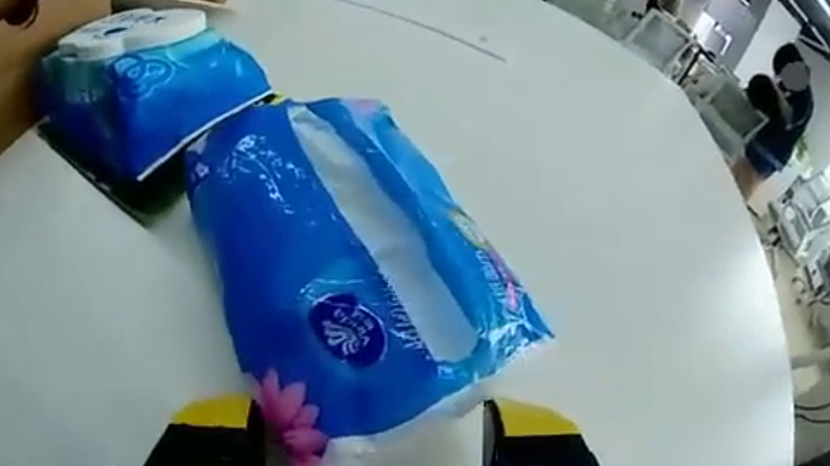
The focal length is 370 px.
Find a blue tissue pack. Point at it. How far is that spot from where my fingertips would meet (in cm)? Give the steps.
Where the fingertips would meet: pixel (405, 379), depth ≈ 12.8 cm
Blue tissue pack: pixel (359, 276), depth ≈ 9.1 cm
Ahead = object depth - fingertip depth = 9.1 - 12.8 = -3.7 cm
Right of the fingertips ≈ -1.5 cm
Down from the fingertips ≈ -4.4 cm
Straight-line distance = sqrt(ahead^2 + right^2 + down^2) = sqrt((-3.7)^2 + (-1.5)^2 + (-4.4)^2) = 5.9 cm
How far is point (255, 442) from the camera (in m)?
0.082
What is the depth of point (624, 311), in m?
0.177
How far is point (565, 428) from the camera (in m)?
0.078
